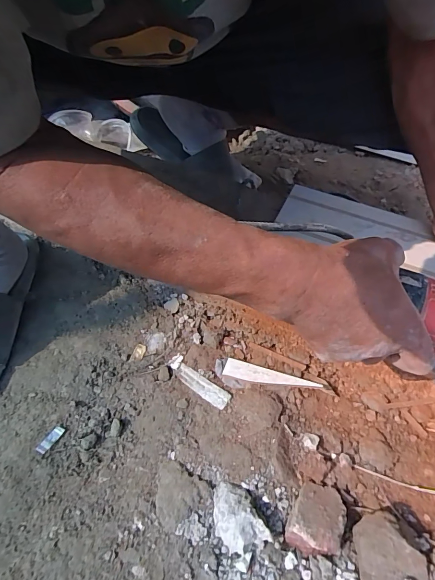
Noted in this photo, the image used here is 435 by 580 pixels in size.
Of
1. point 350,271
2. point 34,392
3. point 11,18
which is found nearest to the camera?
point 11,18

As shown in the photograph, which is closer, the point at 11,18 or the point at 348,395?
the point at 11,18

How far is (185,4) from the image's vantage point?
8.11 inches

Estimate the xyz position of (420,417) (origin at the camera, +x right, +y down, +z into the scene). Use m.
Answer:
(0.230, 0.144, 0.395)

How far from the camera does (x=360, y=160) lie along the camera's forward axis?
0.787 metres

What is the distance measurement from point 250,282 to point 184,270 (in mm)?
43

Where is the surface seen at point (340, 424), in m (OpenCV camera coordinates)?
(0.137, 0.150, 0.391)

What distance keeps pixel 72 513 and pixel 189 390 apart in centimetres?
15.9

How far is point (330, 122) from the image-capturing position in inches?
16.28

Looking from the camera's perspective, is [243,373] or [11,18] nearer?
[11,18]

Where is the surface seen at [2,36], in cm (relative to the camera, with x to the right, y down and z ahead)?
(-10.6, -12.5, 17.1)

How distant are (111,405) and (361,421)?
11.15 inches

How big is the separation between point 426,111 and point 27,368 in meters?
0.496

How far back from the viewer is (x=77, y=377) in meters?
0.417

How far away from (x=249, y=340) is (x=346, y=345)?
0.204m

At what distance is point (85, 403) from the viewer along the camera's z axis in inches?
15.75

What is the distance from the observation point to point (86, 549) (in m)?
0.308

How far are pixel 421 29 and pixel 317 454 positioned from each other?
1.253 ft

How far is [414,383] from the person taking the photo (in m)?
0.410

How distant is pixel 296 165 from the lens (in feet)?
2.409

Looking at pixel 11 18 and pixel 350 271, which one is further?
pixel 350 271

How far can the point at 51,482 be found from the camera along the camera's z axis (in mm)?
344

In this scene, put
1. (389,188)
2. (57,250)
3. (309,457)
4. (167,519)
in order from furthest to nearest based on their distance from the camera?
1. (389,188)
2. (57,250)
3. (309,457)
4. (167,519)
